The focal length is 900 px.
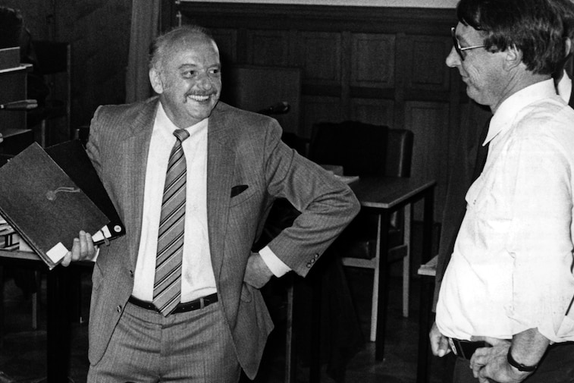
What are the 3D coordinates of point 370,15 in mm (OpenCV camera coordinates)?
(586, -1237, 6347)

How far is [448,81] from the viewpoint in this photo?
6.25 m

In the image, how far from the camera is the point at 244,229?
2.38 metres

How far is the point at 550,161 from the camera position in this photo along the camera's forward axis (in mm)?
1689

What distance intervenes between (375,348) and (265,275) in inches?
92.2

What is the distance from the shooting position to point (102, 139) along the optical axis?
7.95 feet

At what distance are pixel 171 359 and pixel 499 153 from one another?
1.03 m

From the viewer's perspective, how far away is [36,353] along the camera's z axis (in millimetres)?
4473

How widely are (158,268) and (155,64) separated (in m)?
0.54

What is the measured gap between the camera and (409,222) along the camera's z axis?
5.08 metres

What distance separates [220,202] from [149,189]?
0.19 meters

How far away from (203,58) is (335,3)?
4304 mm

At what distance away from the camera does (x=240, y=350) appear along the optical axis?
2.40 m

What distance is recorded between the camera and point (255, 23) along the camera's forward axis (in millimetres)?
6752

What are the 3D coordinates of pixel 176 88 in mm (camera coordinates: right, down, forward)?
(-286, -266, 2332)

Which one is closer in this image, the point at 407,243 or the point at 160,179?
the point at 160,179

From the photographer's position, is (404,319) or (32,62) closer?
(404,319)

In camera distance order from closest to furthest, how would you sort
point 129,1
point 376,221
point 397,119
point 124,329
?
point 124,329 → point 376,221 → point 397,119 → point 129,1

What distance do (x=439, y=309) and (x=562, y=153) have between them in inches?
15.9

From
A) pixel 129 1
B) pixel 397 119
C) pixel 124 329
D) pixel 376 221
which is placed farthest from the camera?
pixel 129 1

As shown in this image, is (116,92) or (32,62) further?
(116,92)

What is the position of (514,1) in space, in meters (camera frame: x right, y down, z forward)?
(0.46, -0.38, 1.83)

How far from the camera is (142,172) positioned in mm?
2350
